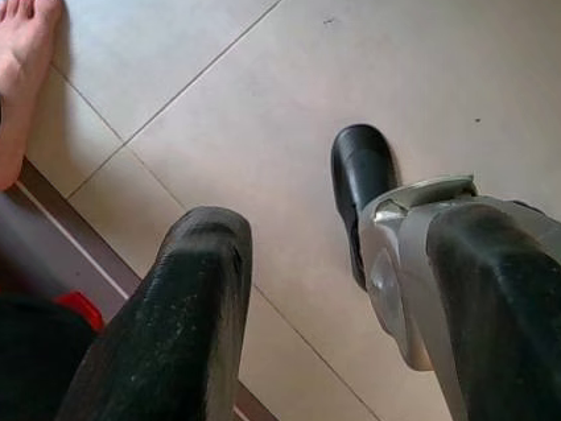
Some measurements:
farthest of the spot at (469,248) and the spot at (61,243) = The spot at (61,243).
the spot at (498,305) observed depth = 7.1 cm.
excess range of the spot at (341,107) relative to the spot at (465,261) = 53.0 cm.
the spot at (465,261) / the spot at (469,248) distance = 0.3 cm.
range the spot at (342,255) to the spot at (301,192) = 9.1 cm.
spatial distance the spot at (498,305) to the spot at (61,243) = 65.8 cm.
